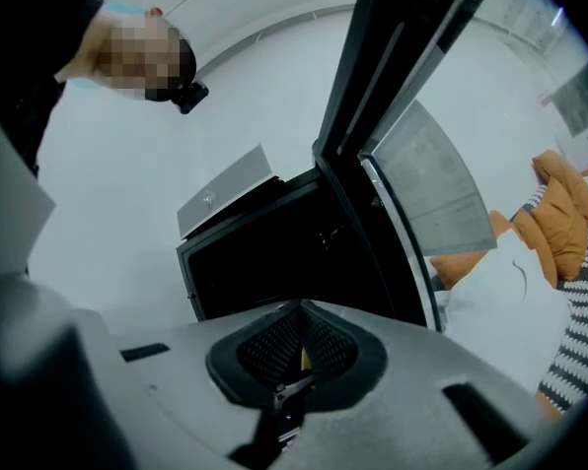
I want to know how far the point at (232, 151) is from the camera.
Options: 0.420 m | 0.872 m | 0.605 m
0.605 m
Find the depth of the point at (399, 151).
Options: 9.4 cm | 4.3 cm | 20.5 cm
9.4 cm
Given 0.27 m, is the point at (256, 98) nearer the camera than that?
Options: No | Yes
No
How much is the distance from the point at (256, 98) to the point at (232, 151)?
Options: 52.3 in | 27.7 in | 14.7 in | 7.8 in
14.7 in
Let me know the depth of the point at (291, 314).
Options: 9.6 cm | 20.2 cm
9.6 cm
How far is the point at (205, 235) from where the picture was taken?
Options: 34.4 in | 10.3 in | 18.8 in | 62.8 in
10.3 in
